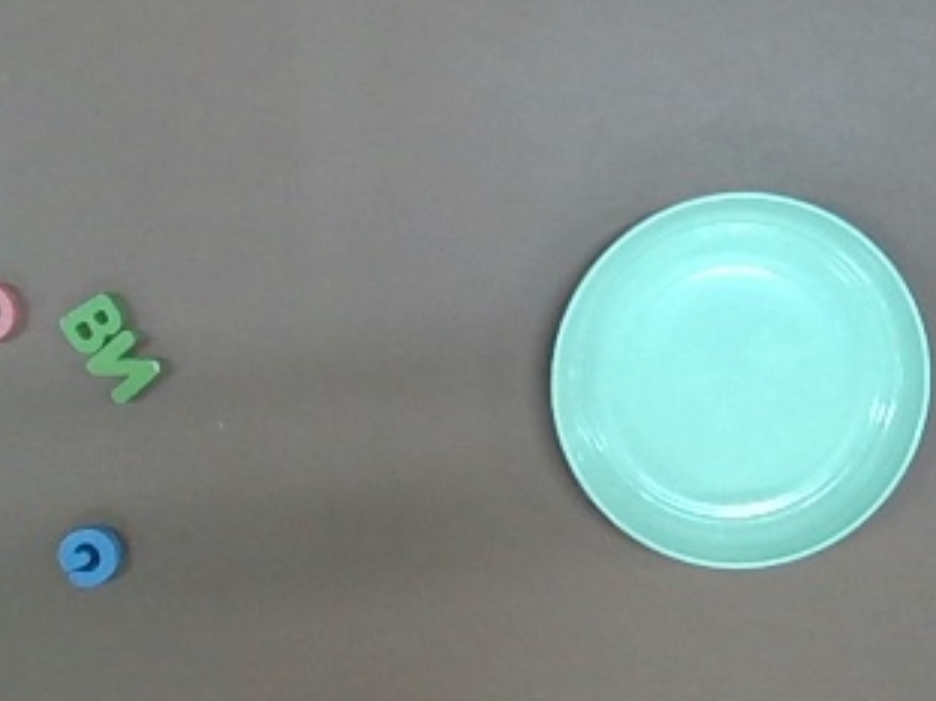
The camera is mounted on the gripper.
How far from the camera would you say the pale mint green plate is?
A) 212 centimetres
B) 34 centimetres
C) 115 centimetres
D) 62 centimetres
D
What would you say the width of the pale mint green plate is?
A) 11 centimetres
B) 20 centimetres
B
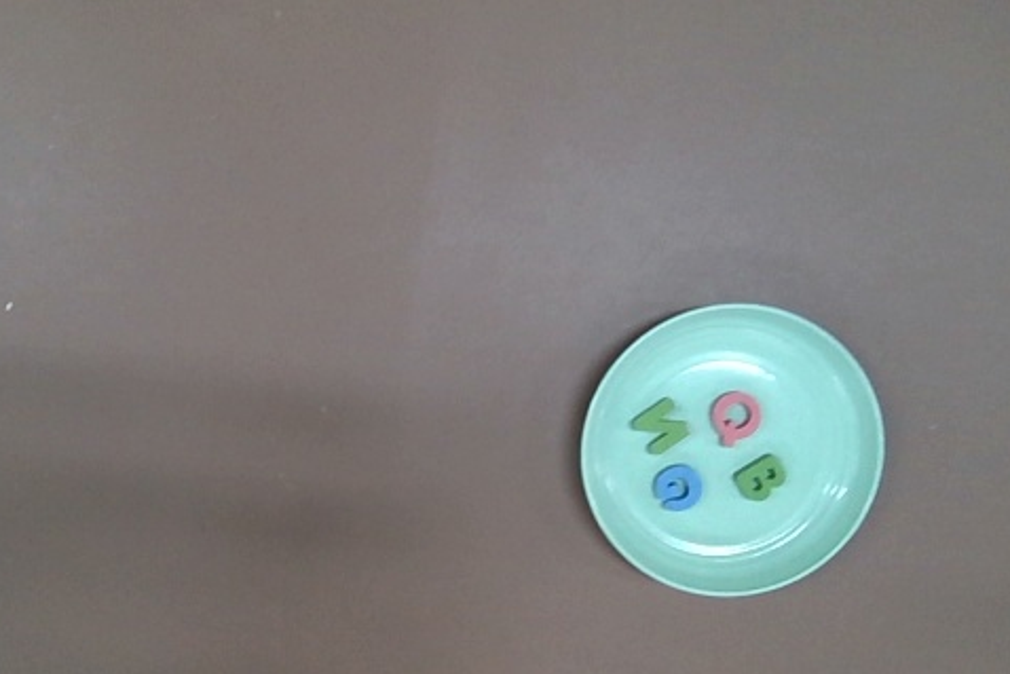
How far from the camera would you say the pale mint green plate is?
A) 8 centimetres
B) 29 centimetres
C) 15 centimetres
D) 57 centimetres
D
